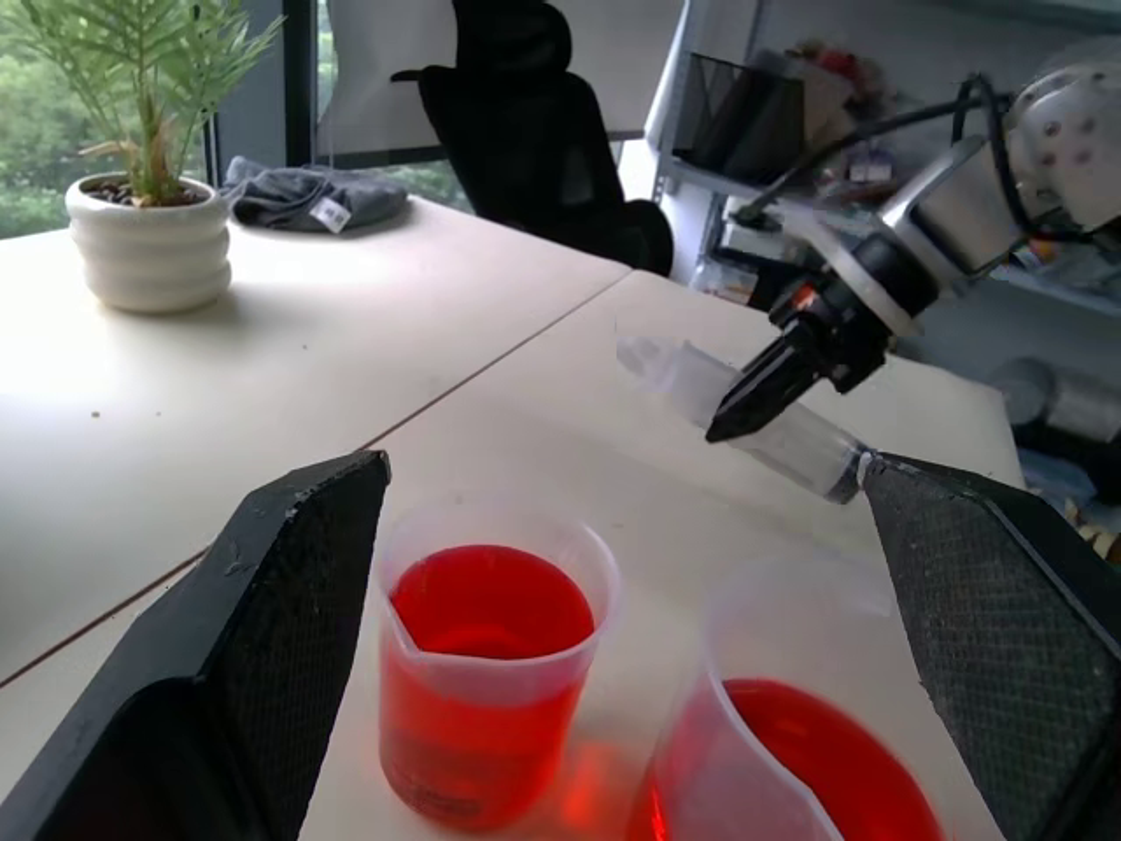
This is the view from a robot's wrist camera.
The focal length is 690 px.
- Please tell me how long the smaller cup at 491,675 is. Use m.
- 0.104 metres.
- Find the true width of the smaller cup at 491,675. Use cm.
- 6.4 centimetres.
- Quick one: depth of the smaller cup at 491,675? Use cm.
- 18.7 centimetres.
